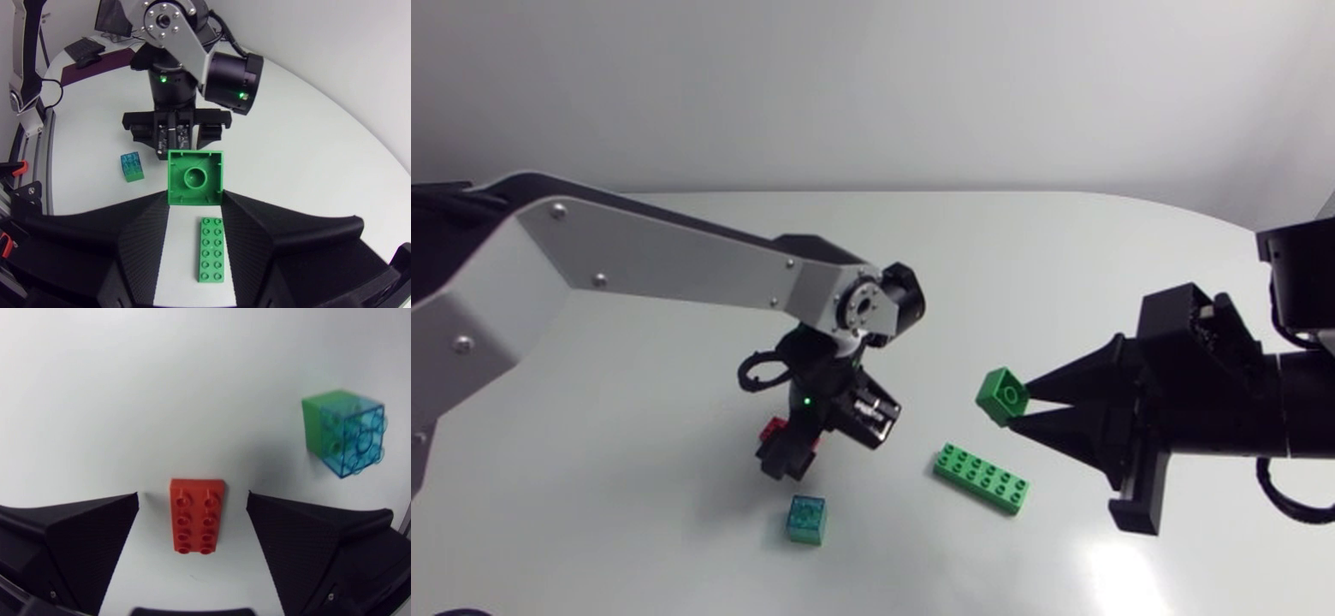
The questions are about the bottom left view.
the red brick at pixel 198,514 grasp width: 3.1 centimetres.
